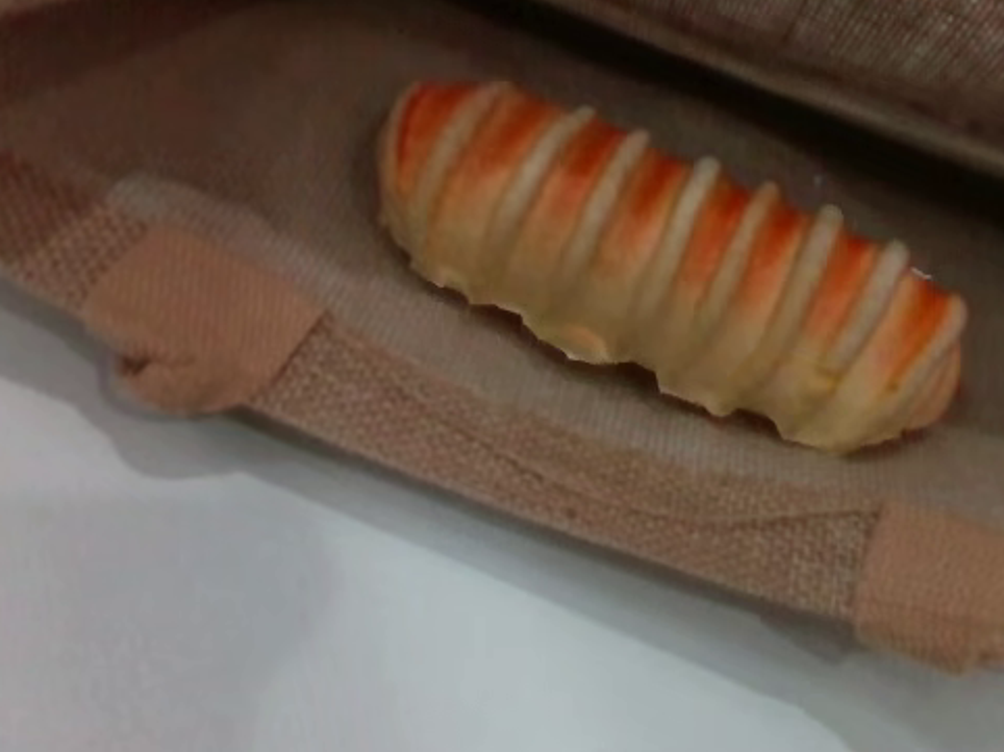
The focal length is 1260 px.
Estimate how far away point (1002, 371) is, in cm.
32.1
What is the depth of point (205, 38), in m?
0.32
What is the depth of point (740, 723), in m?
0.25
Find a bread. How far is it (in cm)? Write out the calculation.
Position in the image: (628, 251)
Endpoints: (380, 152), (957, 386)
Size in the image = sqrt((957 - 380)^2 + (386 - 152)^2) = 623 px
Physical size ≈ 13.9 cm
Depth = focal length * physical size / size in the image = 1260 * 13.9 / 623 = 28.1 cm
